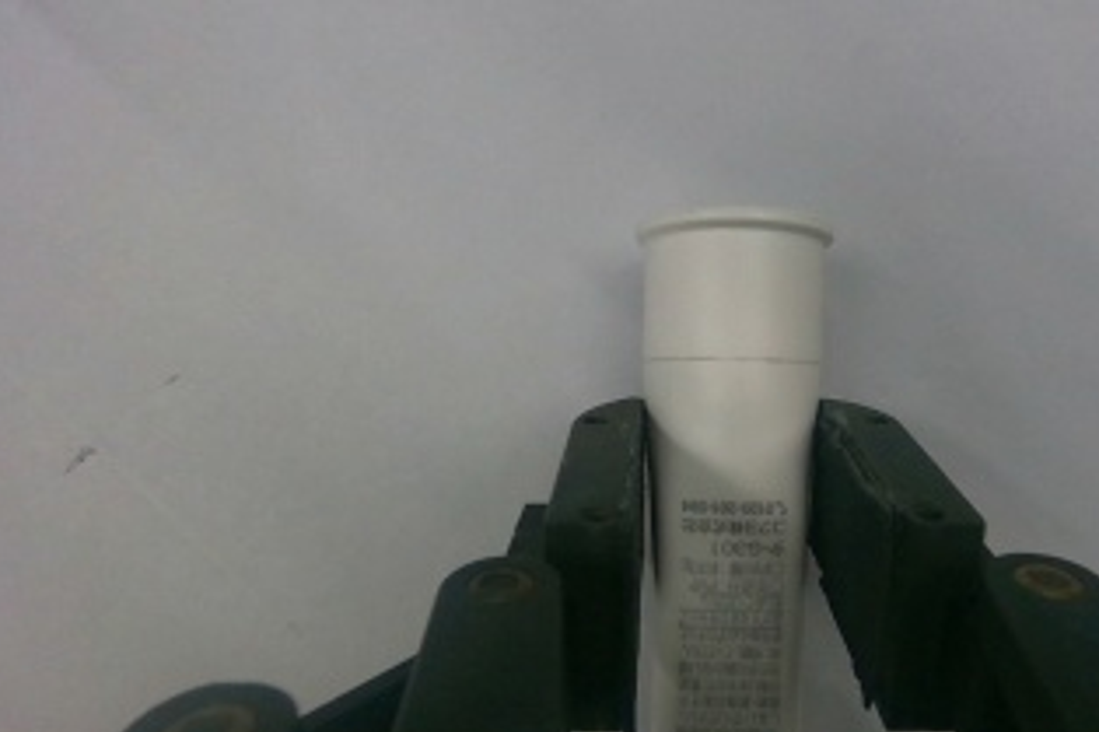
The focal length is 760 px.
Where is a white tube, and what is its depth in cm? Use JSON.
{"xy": [733, 260], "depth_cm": 7.9}
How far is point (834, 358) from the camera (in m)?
0.118
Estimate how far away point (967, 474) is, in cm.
11.7
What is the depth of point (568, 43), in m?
0.118
